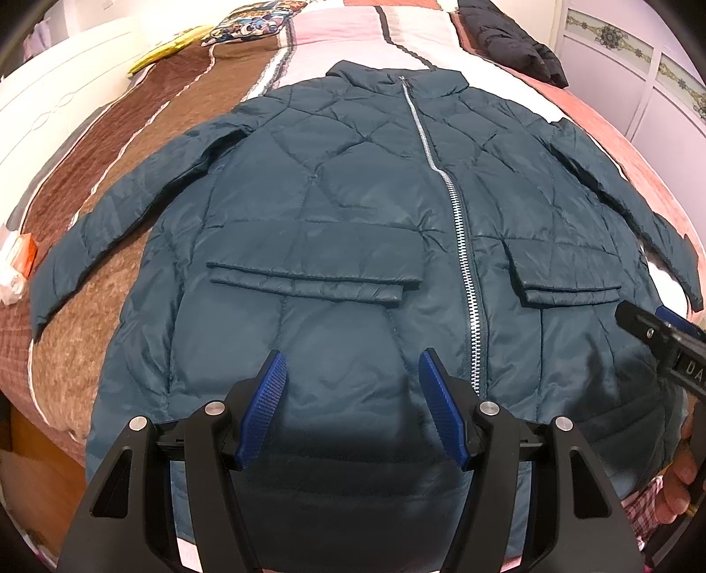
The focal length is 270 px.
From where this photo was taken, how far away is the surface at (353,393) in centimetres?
14 cm
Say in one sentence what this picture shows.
A dark quilted jacket is laid out flat on a bed with a striped cover, with black and blue gripper fingers in the foreground.
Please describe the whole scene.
A puffy garment is spread out with its sleeves to the sides on bedding striped in brown, white and pink. Gripper fingers with blue pads reach in from the bottom, and part of another black gripper and a person's fingers show at the right. Farther back are a patterned item, something yellow and a dark bundled item that looks like puffy clothing.
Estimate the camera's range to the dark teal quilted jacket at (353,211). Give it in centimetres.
19 cm
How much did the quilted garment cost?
I can't tell its price from the photo.
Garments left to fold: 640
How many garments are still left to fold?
640 garments
